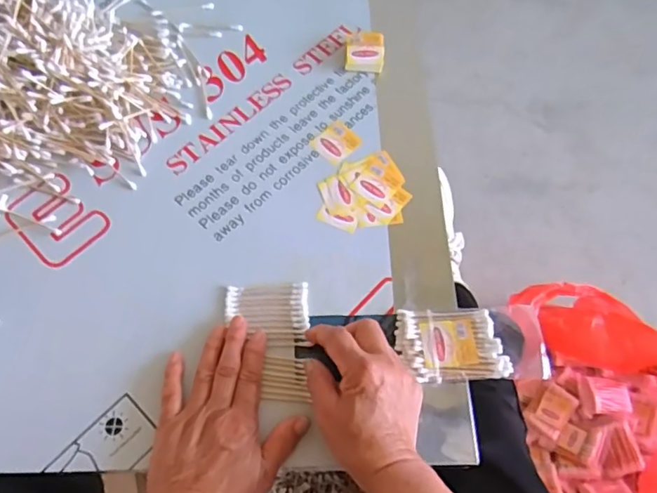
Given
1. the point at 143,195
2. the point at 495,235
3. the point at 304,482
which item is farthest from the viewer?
the point at 495,235

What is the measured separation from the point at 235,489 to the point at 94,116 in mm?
385

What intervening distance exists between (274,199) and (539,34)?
1.042m

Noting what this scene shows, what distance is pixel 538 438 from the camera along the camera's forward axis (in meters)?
0.818

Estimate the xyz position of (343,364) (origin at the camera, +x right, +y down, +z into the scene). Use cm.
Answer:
(1.1, 9.0, 40.8)

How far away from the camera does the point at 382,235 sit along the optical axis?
51.5cm

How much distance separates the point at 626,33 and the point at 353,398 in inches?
51.32

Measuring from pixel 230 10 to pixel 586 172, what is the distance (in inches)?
31.30

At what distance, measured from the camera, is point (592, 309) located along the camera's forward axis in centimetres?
81.5

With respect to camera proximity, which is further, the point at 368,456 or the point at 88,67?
the point at 88,67

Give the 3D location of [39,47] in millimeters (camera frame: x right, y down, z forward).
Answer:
(-281, -194, 513)

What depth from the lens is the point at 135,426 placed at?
0.433m

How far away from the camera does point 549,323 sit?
32.62 inches

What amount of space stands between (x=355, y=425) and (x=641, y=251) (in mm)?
866

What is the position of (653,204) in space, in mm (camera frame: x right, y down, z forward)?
(647, -85, 1083)

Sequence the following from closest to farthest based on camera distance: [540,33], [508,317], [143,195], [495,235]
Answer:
[508,317] → [143,195] → [495,235] → [540,33]

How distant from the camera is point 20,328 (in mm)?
468

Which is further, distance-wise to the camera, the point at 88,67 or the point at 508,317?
the point at 88,67

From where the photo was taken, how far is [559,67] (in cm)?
124.0

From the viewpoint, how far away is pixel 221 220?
1.698 ft

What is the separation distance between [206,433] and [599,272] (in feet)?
2.729

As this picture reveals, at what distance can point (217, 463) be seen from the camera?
0.390m

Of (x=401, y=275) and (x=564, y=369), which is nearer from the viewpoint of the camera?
(x=401, y=275)
